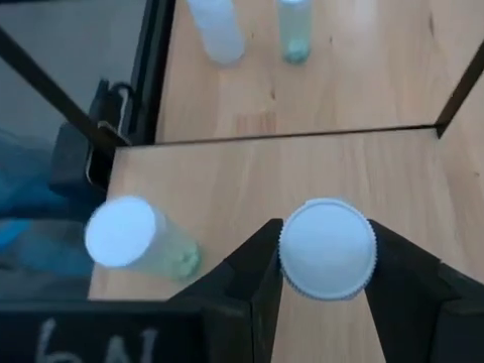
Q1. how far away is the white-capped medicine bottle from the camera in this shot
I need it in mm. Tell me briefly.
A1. 88 millimetres from the camera.

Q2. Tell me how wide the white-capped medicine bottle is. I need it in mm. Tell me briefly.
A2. My estimate is 27 millimetres.

